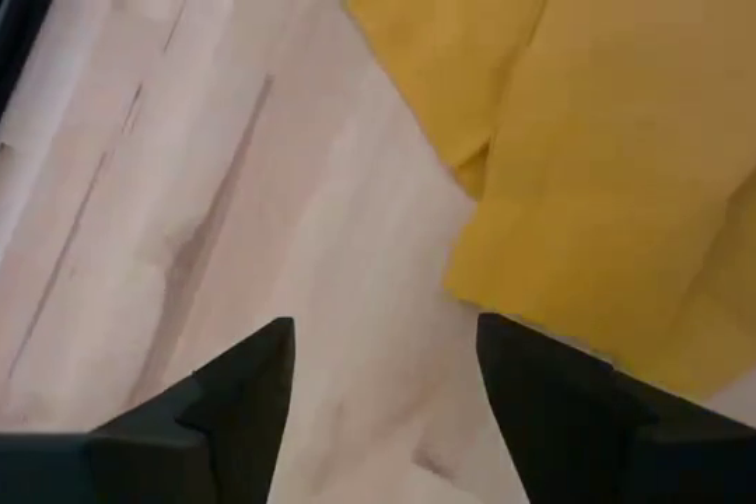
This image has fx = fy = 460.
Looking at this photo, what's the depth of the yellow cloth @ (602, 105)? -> 16.8 centimeters
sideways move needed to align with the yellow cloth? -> right by 8.5 centimeters
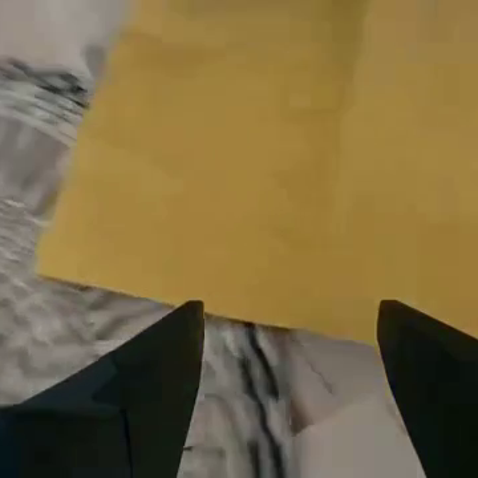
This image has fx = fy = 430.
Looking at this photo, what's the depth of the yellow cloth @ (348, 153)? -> 15.6 centimeters
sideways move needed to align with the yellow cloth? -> right by 2.5 centimeters
